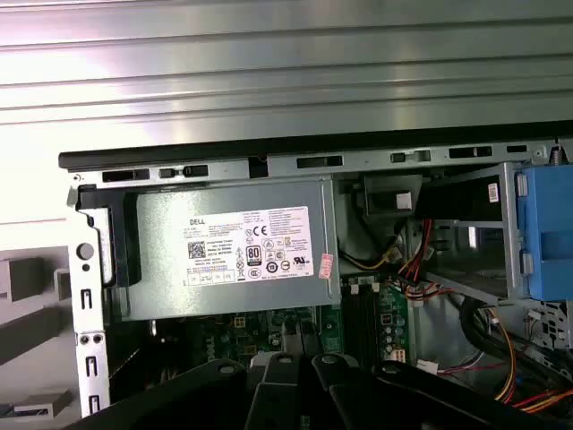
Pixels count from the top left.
[INFO] the power supply at column 233, row 250 depth from viewpoint: 22 cm
[INFO] Distance (point column 55, row 151, the power supply at column 233, row 250): 27 cm
[INFO] depth to the motherboard at column 358, row 315: 36 cm
[INFO] est. distance point column 54, row 376 to the motherboard at column 358, row 315: 32 cm
[INFO] farther of point column 277, row 249 and point column 154, row 96: Point column 154, row 96
[INFO] Euclidean distance point column 115, row 242 to point column 154, row 96: 22 cm
[INFO] point-to-point distance point column 321, row 149–point column 277, row 249: 7 cm
